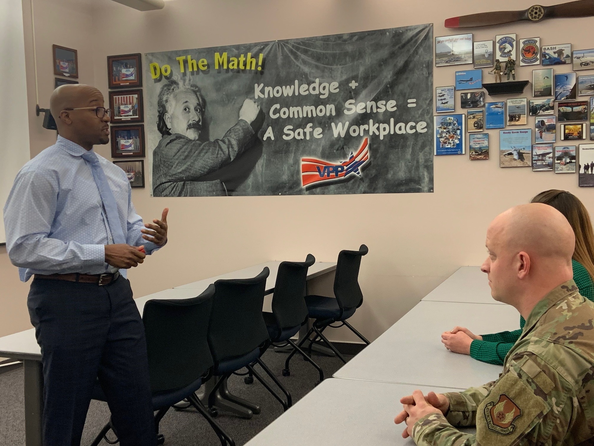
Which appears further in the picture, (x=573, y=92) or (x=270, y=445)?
(x=573, y=92)

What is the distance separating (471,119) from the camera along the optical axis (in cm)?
441

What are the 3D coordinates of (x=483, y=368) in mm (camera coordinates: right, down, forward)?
(615, 481, 1870)

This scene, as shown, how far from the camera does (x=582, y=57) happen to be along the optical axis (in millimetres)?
4137

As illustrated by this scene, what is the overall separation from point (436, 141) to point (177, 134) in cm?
233

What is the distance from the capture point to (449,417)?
1389 mm

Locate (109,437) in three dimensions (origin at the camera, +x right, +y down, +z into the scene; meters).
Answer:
(-1.08, 1.23, 3.27)

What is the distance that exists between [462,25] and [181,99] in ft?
8.25

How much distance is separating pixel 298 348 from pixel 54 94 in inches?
96.6

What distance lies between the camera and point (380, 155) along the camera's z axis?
185 inches

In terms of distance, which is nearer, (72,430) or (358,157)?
(72,430)

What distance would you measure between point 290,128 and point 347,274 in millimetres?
1468

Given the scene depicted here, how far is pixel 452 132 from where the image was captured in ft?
14.7

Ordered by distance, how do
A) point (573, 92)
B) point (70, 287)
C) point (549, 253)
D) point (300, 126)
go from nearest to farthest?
point (549, 253) → point (70, 287) → point (573, 92) → point (300, 126)

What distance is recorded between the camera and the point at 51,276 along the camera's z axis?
2.09 meters

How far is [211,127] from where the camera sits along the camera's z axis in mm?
5133

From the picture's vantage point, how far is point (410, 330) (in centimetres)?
244

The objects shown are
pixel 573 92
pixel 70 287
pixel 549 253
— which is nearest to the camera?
pixel 549 253

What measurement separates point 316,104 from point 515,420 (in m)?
4.07

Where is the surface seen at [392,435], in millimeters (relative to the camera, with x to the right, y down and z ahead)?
(232, 515, 1374)

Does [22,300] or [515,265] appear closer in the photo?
[515,265]

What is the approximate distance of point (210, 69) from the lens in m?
5.12

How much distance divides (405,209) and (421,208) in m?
0.13
